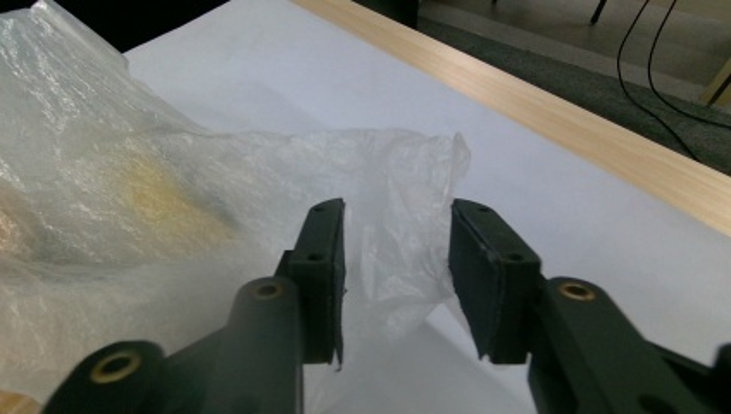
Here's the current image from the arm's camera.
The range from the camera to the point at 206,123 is 35.3 centimetres.
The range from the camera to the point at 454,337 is 20.9 centimetres.
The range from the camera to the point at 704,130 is 114.1 centimetres.
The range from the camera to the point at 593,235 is 23.2 centimetres.
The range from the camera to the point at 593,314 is 6.5 centimetres.
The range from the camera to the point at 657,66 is 128.7 centimetres.
